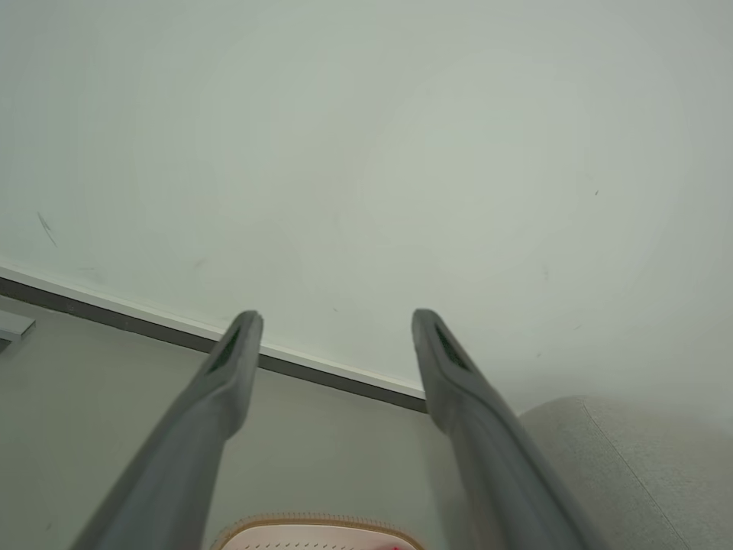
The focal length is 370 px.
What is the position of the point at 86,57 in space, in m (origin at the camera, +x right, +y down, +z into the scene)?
(-0.394, -0.310, 0.483)

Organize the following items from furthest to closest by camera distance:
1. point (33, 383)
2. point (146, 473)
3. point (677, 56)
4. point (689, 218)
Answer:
1. point (689, 218)
2. point (677, 56)
3. point (33, 383)
4. point (146, 473)

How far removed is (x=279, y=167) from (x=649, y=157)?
24.70 inches

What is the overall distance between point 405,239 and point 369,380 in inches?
13.27

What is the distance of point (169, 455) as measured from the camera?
6.0cm

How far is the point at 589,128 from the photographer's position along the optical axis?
638 mm

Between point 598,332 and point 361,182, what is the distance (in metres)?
0.63

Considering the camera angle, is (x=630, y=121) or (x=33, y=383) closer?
(x=33, y=383)

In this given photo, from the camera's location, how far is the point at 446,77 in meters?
0.57

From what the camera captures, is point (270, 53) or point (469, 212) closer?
point (270, 53)

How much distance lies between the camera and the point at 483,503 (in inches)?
2.54

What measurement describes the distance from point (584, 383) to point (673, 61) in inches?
26.96

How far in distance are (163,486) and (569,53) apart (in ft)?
2.36

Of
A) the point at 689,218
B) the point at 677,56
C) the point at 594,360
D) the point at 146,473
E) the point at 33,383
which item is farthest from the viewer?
the point at 594,360

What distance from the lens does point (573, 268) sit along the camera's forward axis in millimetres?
765

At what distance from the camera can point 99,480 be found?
46.1 centimetres

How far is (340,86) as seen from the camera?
55.7cm

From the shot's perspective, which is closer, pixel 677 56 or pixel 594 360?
pixel 677 56

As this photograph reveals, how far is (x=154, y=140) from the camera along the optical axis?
54.9cm

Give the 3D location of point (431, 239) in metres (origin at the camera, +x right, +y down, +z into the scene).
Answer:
(0.117, -0.064, 0.696)

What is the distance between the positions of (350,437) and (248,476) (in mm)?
234

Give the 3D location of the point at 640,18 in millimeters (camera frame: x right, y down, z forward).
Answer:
(398, -373, 569)

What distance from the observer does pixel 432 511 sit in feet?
2.25
